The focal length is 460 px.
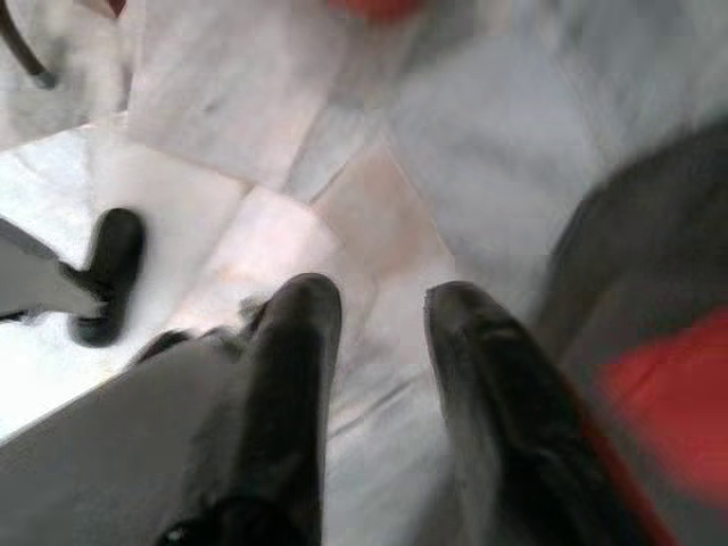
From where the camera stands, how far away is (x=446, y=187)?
695 millimetres

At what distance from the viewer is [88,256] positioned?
0.642 m

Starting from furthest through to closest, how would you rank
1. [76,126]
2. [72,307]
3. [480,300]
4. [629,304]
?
1. [76,126]
2. [72,307]
3. [629,304]
4. [480,300]

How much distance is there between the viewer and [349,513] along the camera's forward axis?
691 millimetres

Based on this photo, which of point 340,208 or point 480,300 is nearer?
point 480,300

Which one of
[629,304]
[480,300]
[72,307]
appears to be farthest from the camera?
[72,307]

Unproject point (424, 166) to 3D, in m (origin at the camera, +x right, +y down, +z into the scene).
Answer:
(0.089, -0.147, 0.691)

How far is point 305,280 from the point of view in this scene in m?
0.096

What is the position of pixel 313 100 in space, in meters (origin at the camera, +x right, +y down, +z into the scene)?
(-0.076, -0.240, 0.673)

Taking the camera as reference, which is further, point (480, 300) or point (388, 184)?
point (388, 184)

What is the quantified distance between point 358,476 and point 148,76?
659 millimetres

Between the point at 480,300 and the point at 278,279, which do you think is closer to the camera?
the point at 480,300

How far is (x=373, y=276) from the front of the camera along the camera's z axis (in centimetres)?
68.7

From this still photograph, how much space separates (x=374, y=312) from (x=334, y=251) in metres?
0.108

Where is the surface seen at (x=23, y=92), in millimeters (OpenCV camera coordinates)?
(-474, -237, 636)

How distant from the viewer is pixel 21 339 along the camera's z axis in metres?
0.641

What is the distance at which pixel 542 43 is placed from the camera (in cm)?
70.1

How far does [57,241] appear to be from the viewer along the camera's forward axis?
64.2 centimetres

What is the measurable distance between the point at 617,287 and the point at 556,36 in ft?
1.481

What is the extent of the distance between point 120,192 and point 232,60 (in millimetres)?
248

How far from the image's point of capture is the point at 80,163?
643 mm

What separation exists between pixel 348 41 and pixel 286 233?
0.975 feet

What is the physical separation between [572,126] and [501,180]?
0.141m
